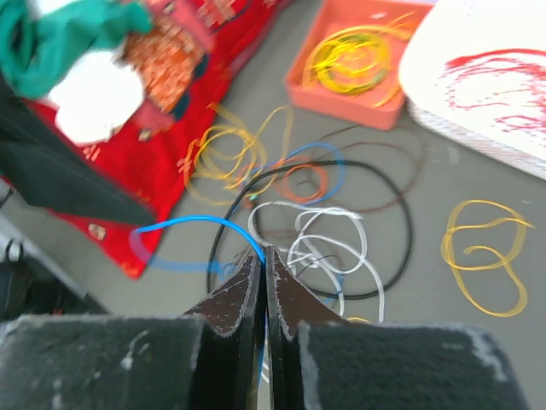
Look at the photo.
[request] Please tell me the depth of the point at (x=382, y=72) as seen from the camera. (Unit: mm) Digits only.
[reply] 558
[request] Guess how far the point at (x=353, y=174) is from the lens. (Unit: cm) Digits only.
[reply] 52.8
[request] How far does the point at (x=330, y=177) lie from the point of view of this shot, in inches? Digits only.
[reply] 21.0
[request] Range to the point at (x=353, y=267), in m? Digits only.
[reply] 0.483
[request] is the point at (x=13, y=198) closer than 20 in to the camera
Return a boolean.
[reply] False
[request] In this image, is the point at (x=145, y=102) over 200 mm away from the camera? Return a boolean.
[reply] True
